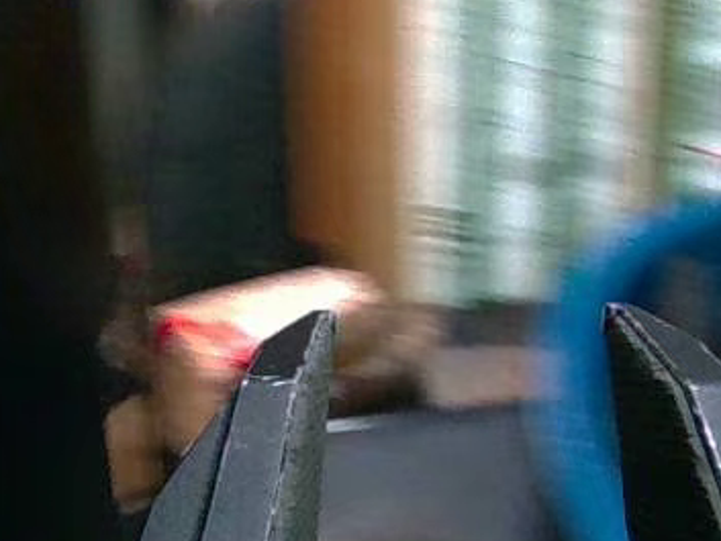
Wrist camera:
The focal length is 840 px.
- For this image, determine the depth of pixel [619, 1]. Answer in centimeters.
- That's 34.0cm.
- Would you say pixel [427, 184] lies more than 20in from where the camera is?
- no
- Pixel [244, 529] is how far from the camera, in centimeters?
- 7.2cm or so.
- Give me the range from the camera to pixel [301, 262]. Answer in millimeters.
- Its depth is about 414mm.
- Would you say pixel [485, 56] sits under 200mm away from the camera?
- no
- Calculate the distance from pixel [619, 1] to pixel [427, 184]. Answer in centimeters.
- roughly 11.2cm
